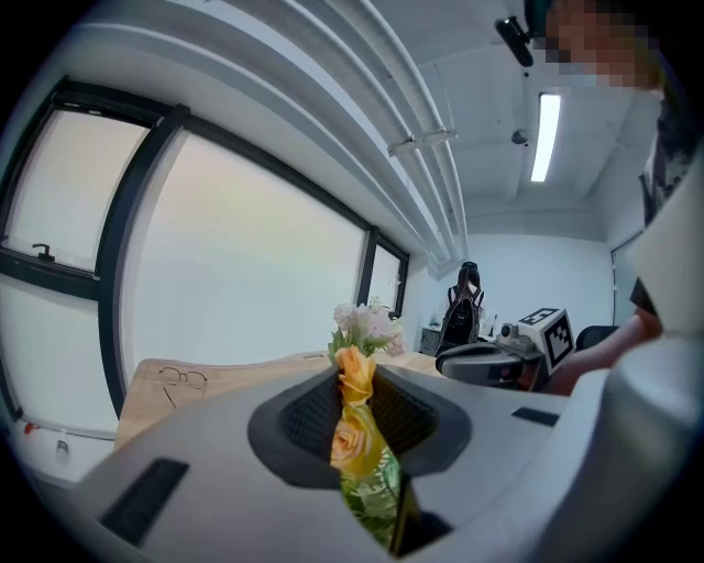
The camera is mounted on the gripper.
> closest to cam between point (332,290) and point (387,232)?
point (332,290)
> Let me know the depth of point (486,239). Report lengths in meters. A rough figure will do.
2.40
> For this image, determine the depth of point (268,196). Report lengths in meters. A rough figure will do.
0.89
